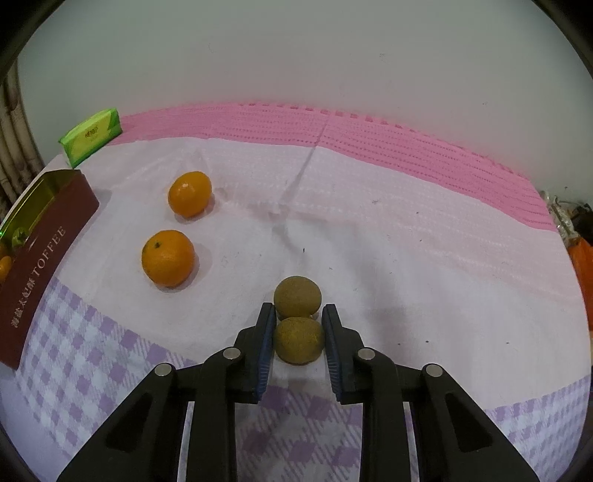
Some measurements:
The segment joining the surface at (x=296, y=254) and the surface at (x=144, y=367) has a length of 126 mm.
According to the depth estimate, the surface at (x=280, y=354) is 104 mm from the camera.
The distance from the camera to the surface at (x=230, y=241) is 163 mm.
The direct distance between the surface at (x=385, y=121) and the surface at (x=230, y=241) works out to 330 mm.
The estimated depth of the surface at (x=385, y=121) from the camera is 321 mm.
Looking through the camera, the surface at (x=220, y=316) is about 129 mm away.
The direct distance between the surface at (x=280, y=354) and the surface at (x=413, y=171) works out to 250 mm.
